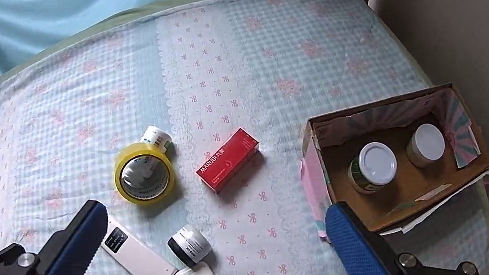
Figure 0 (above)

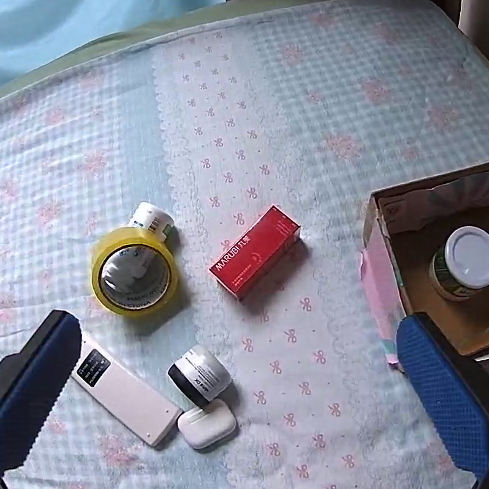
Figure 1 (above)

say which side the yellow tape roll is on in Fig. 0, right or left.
left
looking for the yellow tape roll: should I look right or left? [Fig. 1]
left
